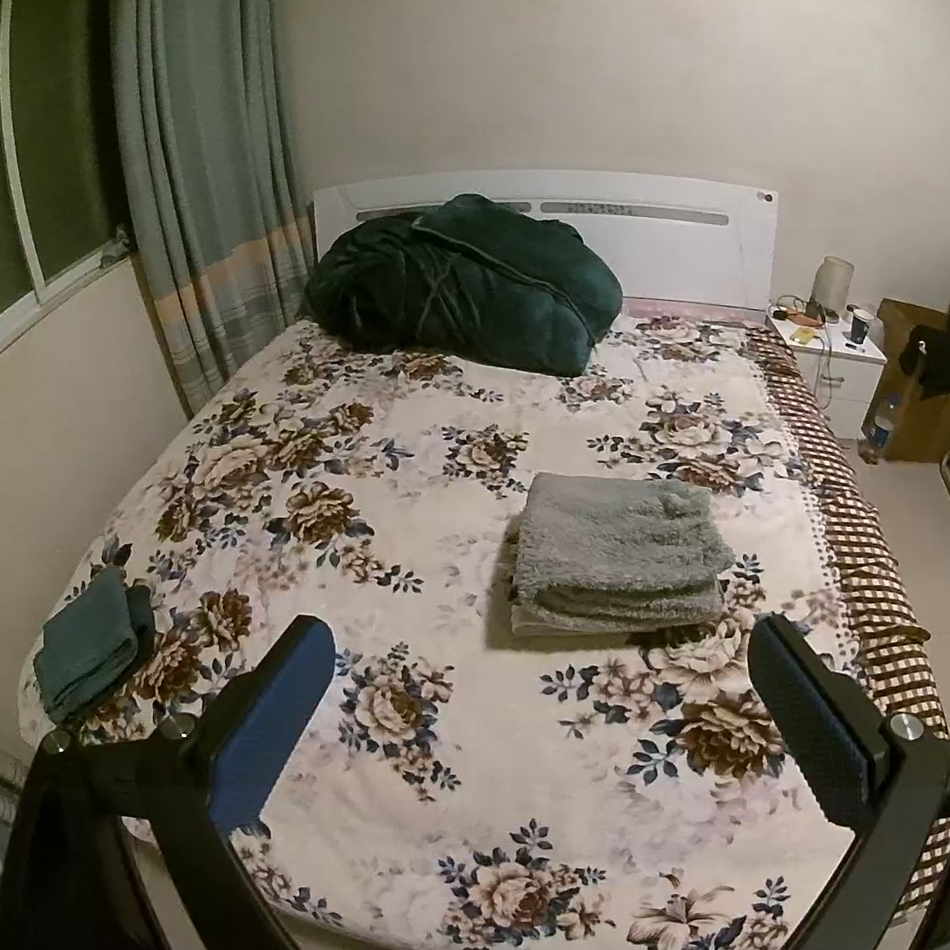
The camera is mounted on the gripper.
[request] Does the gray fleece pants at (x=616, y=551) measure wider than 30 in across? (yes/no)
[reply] no
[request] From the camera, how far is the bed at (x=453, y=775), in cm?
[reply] Estimated at 57.3 cm.
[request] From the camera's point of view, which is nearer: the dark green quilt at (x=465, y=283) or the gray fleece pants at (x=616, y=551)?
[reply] The gray fleece pants, I think.
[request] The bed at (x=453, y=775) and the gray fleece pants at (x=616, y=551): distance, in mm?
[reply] Close to 386 mm.
